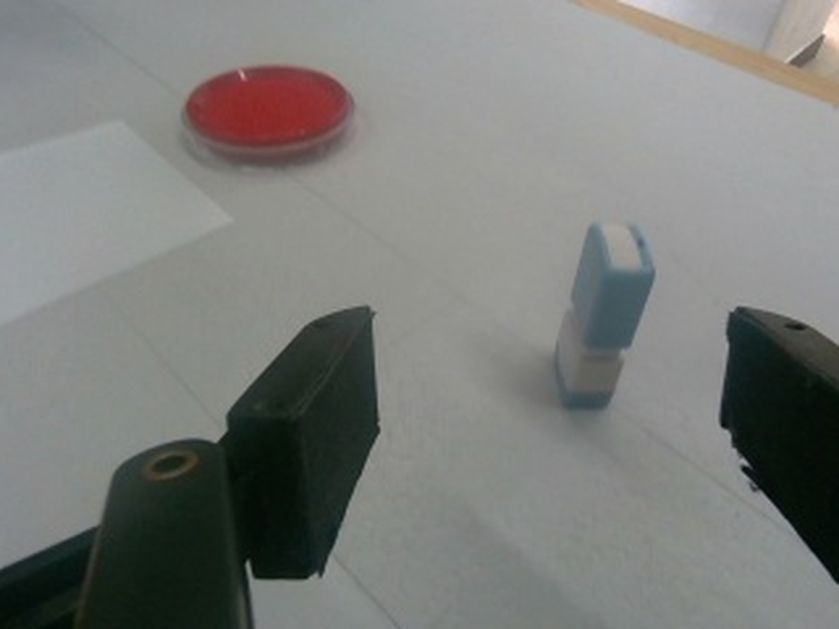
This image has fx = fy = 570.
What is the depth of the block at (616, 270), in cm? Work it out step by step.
True size ≈ 3.5 cm
Opposite edges: (597, 346), (627, 227)
Apparent size = √((627 - 597)² + (346 - 227)²) = 123 px
Depth = focal length × true size / apparent size = 570 × 3.5 / 123 = 16.2 cm
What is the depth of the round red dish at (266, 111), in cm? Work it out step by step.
True size ≈ 7.7 cm
Opposite edges: (184, 111), (350, 111)
Apparent size = 350 - 184 = 166 px
Depth = focal length × true size / apparent size = 570 × 7.7 / 166 = 26.4 cm
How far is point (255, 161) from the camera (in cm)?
26.8
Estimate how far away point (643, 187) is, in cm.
28.4
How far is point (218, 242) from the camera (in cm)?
22.9
